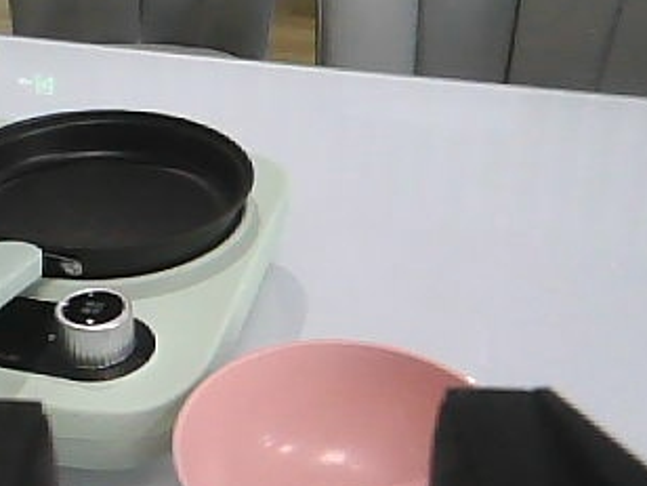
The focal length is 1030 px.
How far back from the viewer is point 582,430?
0.093 metres

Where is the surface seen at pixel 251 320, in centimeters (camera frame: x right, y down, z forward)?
(-3.9, 4.2, 56.2)

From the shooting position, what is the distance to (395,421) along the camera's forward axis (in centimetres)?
44.3

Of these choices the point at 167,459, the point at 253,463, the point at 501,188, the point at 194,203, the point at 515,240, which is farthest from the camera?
the point at 501,188

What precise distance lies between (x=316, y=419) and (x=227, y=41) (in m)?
1.410

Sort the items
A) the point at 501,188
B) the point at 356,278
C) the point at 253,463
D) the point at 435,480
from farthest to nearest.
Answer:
the point at 501,188 > the point at 356,278 > the point at 253,463 > the point at 435,480

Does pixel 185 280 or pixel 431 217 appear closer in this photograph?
pixel 185 280

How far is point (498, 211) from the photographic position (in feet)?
2.285

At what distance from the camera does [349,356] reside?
0.445 metres

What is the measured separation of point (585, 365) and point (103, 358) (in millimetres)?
260

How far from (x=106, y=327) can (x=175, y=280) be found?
0.233 feet

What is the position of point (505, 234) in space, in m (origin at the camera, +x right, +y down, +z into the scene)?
(0.114, -0.006, 0.668)

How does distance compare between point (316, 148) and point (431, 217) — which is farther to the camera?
point (316, 148)

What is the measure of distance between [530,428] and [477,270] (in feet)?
1.751

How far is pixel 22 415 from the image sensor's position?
95 millimetres

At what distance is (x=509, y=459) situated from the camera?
94 mm

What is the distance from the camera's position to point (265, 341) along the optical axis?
546 mm

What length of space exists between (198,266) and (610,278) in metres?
0.266

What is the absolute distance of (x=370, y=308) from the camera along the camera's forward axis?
58.5 cm

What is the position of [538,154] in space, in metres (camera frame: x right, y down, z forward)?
(0.157, -0.065, 0.777)

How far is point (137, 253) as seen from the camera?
0.476m

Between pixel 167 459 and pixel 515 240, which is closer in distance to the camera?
pixel 167 459

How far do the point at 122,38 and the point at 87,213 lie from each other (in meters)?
1.334
